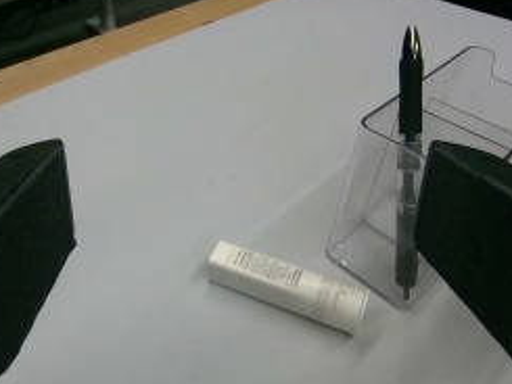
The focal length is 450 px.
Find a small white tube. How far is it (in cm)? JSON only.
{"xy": [289, 286], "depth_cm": 24.4}
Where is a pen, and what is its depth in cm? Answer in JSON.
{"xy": [412, 57], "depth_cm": 22.5}
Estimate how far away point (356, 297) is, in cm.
23.5
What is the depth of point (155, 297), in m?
0.263
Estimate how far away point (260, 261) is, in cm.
25.5
